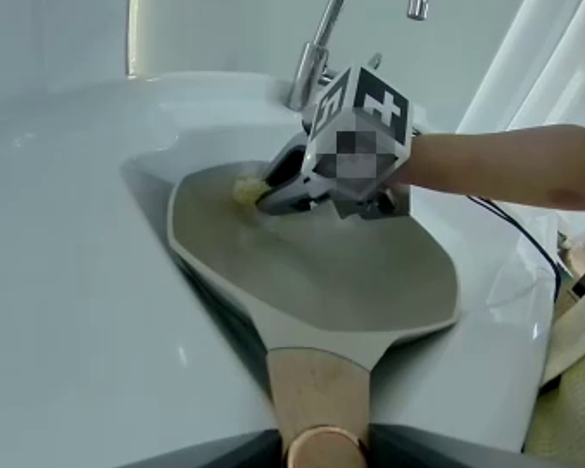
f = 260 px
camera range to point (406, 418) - 10 cm.
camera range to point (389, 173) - 22 cm.
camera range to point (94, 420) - 8 cm.
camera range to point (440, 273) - 26 cm.
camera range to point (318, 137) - 21 cm.
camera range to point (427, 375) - 13 cm.
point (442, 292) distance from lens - 23 cm.
